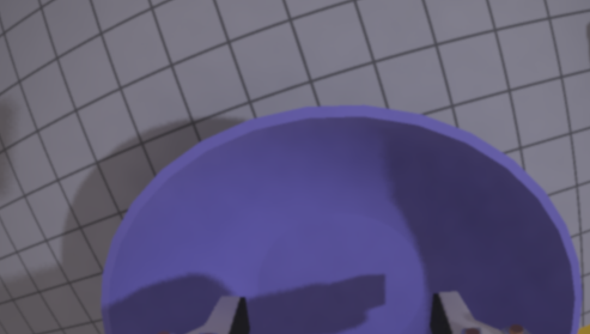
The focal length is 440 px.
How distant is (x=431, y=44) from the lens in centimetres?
15.3

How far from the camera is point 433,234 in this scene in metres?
0.17

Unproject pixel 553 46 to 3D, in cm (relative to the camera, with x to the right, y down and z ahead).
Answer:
(9.9, -5.0, 14.7)

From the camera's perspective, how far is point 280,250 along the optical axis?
0.18 metres

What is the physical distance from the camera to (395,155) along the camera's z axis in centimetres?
14.1

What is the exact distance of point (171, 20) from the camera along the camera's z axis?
0.16 metres

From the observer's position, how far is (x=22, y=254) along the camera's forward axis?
19.5 centimetres

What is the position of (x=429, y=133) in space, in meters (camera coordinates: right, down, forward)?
(0.036, -0.009, 0.114)

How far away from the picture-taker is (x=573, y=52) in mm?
147

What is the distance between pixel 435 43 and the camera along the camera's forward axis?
6.00 inches
